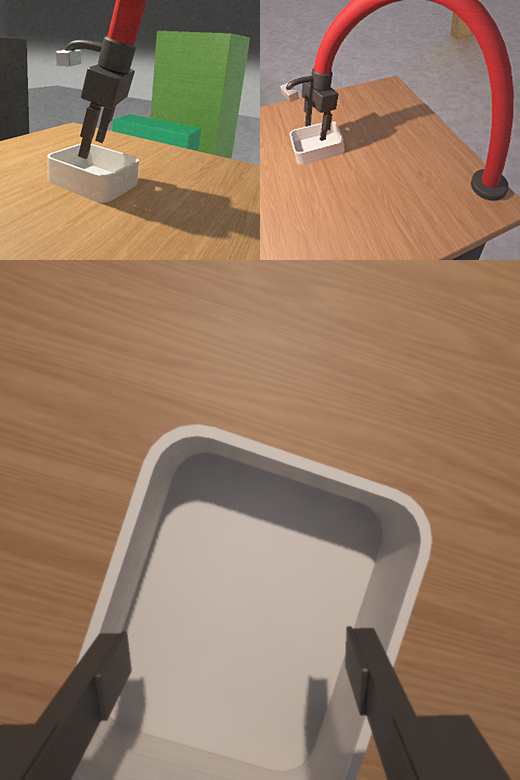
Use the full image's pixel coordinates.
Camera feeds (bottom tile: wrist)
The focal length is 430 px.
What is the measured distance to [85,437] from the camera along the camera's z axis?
0.19 m

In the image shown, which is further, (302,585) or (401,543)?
(302,585)

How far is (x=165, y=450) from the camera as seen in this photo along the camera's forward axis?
15.1 cm

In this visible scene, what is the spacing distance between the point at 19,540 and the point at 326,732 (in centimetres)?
15.9

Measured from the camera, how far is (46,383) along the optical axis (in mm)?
190

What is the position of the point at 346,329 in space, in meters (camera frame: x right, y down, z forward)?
(0.040, -0.088, 0.196)

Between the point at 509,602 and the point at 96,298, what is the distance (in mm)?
236

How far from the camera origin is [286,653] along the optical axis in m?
0.19

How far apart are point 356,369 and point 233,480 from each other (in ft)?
0.25

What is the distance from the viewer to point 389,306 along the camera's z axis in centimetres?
19.7

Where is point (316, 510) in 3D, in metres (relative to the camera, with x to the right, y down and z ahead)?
(0.026, -0.004, 0.194)

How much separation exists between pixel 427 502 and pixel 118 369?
0.502 feet

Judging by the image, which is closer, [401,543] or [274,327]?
[401,543]

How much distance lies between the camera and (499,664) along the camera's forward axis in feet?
0.66

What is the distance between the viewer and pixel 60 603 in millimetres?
192

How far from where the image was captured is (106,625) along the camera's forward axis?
0.514 feet
